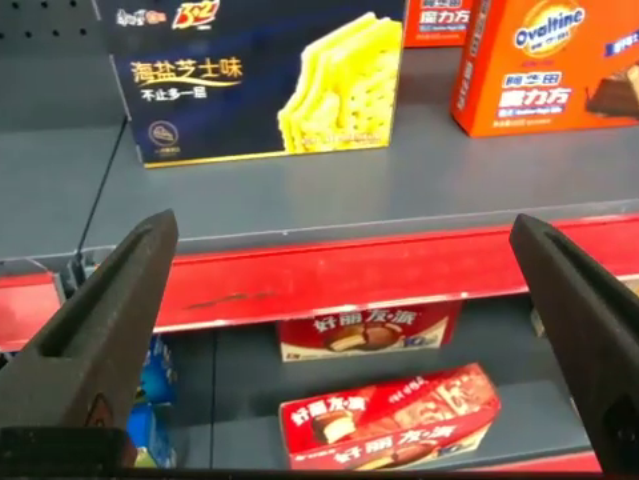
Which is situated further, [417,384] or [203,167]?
[417,384]

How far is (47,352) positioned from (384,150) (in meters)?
0.270

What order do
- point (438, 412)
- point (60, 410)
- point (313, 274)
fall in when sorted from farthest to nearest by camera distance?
point (438, 412) > point (313, 274) > point (60, 410)

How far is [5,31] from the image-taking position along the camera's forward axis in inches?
16.30

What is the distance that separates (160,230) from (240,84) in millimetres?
189

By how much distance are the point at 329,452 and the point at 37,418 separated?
472 mm

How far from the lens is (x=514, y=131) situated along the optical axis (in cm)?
32.6

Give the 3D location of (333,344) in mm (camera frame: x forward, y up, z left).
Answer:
(664, -159, -21)

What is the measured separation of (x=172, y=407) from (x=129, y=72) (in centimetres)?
51.0

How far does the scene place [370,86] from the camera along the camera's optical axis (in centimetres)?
28.4

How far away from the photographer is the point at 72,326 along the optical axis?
3.20 inches

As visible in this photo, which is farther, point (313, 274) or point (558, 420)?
point (558, 420)

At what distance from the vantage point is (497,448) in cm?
58.9

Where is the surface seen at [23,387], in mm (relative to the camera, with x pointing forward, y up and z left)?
(68, -23, 47)

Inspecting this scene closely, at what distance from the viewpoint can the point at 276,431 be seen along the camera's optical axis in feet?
1.982

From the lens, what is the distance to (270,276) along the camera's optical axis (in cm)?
24.8

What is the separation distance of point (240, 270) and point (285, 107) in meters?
0.115

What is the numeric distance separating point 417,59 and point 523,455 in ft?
1.723

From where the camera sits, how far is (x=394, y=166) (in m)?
0.299

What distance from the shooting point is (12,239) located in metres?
0.241

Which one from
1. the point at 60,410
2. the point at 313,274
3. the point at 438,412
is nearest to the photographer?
the point at 60,410

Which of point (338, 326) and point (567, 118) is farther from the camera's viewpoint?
point (338, 326)

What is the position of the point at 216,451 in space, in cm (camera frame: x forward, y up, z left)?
(58.5, -28.5, 13.9)
